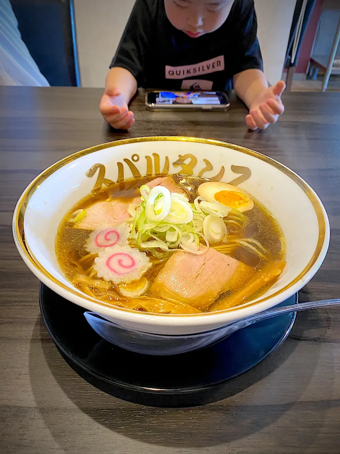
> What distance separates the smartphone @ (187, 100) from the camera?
About 655 mm.
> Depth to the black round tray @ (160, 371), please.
About 292 mm.
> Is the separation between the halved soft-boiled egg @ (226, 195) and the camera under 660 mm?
Yes.
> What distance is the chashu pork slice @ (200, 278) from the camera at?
About 341 mm.
